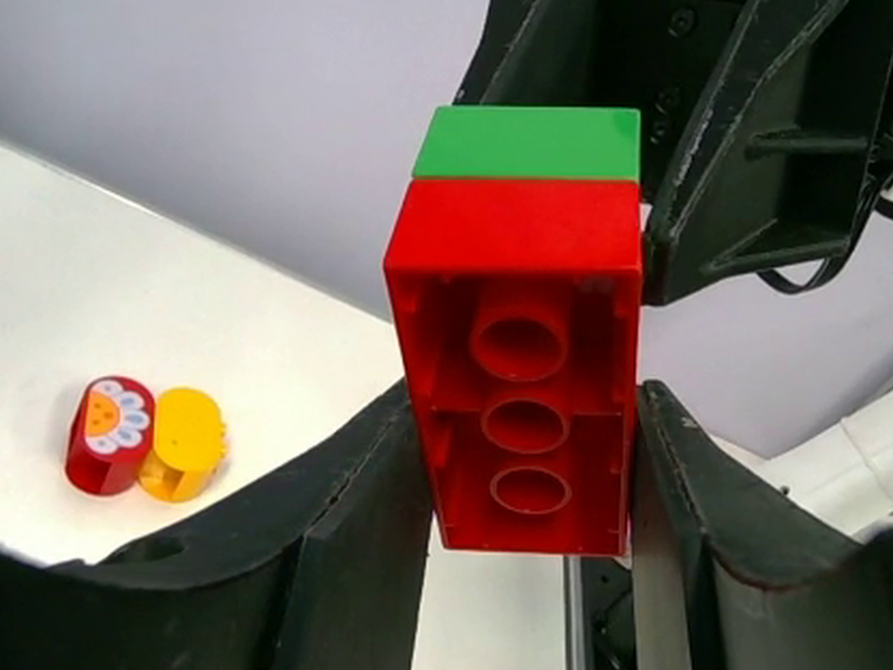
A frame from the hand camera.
- Grasp planning: width of the red lego seen at (515, 275) in mm?
- 30 mm
- Quick one: depth of the red lego seen at (515, 275) in mm?
- 98 mm
